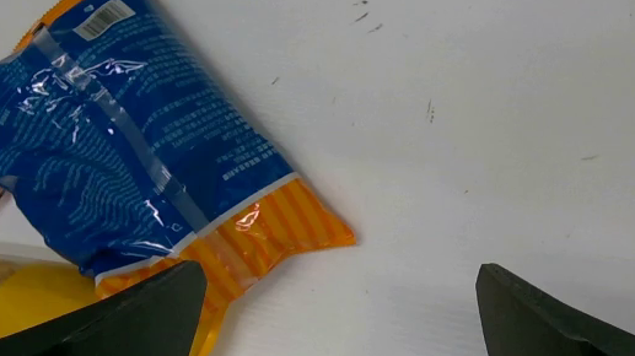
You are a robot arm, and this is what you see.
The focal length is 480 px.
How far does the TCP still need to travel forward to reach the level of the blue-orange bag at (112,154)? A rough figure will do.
0.14 meters
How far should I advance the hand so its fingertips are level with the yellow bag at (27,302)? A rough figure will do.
0.08 meters
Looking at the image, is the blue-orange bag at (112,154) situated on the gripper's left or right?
Left
